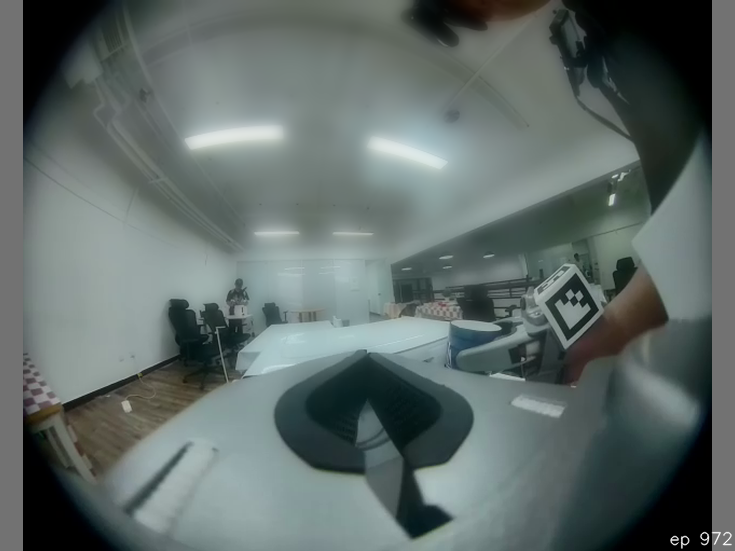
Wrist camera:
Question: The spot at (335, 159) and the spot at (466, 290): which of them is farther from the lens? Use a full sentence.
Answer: Between the spot at (335, 159) and the spot at (466, 290), the greater distance from the camera belongs to the spot at (335, 159).

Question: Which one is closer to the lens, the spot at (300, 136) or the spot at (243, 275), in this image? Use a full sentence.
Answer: Between the spot at (243, 275) and the spot at (300, 136), the nearer to the camera turns out to be the spot at (300, 136).

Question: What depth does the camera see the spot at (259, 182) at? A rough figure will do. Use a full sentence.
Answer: Along the camera's viewing axis, the spot at (259, 182) is 3.2m out.

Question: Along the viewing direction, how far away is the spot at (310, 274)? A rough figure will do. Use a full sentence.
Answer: In camera coordinates, the spot at (310, 274) has a depth of 5.5m.

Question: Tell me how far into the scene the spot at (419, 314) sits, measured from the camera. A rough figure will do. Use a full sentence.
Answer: Seen from the camera, the spot at (419, 314) lies at a depth of 3.3m.

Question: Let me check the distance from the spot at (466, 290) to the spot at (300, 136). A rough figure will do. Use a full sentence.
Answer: A string stretched from the spot at (466, 290) to the spot at (300, 136) would measure 3.7m.

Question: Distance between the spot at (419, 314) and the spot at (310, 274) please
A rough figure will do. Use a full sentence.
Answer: Measured point to point, the spot at (419, 314) and the spot at (310, 274) are 3.9m apart.

